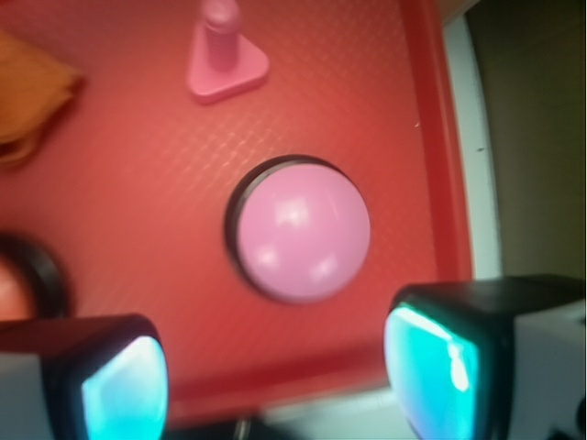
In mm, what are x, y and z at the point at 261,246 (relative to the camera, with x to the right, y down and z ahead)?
(-9, 11, 155)

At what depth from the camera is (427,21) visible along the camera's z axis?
0.188m

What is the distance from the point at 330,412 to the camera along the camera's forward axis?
20.6cm

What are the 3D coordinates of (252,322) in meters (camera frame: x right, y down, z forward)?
(-0.017, 0.062, 0.191)

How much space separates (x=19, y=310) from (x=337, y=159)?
0.199m

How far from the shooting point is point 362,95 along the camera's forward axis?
19.7 cm

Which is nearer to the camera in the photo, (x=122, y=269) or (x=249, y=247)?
(x=249, y=247)

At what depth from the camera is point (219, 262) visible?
187 mm

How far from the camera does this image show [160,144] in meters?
0.181

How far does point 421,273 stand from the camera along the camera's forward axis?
0.205 m

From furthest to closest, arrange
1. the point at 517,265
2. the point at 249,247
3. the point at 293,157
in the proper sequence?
the point at 517,265
the point at 293,157
the point at 249,247

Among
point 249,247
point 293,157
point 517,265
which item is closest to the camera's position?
point 249,247

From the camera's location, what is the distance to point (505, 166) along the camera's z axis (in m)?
0.207

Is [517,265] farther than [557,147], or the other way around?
[517,265]

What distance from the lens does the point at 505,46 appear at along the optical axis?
187 millimetres

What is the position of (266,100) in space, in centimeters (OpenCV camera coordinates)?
(-0.8, -7.8, 18.9)

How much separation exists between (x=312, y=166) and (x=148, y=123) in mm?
104

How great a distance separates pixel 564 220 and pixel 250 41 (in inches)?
8.87

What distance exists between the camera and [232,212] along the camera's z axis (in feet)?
0.551

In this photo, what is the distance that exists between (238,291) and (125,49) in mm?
165

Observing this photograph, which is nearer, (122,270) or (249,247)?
(249,247)

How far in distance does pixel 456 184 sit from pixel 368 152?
0.059 meters

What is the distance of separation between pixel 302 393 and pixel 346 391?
0.028 meters
